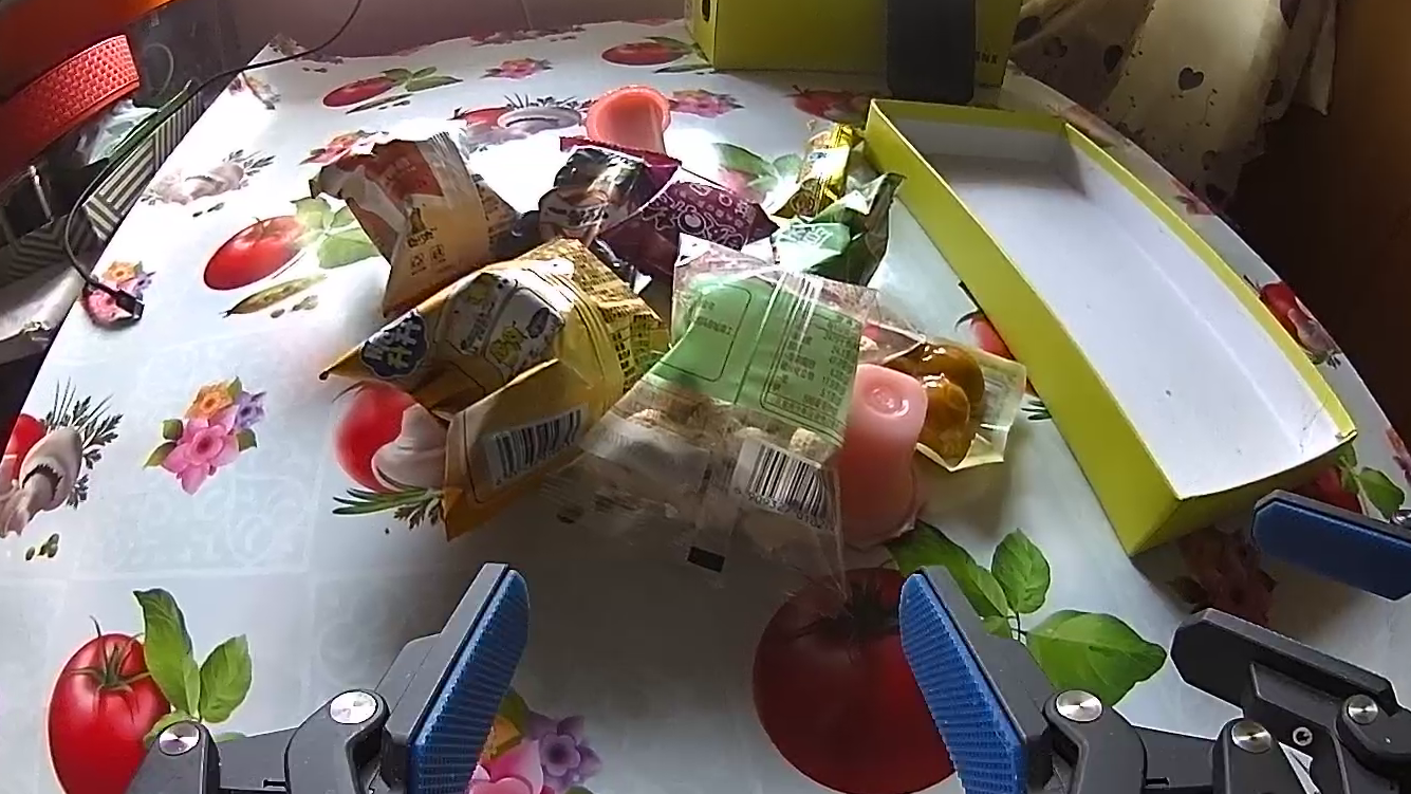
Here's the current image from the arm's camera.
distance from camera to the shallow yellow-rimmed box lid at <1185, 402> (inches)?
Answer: 9.0 in.
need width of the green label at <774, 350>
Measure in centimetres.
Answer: 4.3 cm.
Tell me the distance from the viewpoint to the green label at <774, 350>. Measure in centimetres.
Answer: 15.7 cm.
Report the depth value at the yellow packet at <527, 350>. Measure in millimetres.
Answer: 172 mm.
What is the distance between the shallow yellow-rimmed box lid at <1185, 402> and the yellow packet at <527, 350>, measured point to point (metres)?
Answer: 0.265 m.
